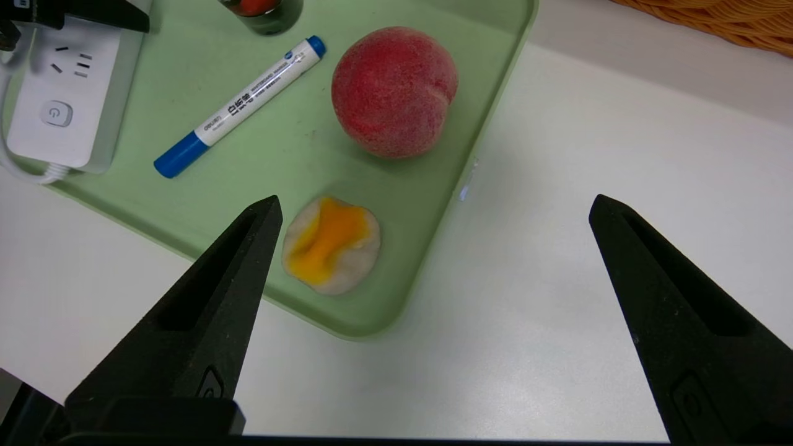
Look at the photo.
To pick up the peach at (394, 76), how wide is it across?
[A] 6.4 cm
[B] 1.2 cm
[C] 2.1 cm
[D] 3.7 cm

A

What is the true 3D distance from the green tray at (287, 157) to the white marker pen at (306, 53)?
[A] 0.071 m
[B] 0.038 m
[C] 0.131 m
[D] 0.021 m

A

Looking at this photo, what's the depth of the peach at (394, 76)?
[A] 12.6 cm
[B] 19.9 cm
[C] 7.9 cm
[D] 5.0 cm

B

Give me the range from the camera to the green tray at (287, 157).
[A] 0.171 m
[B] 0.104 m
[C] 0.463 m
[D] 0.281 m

D

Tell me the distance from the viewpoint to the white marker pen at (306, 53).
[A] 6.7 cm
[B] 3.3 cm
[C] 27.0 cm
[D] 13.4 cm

C

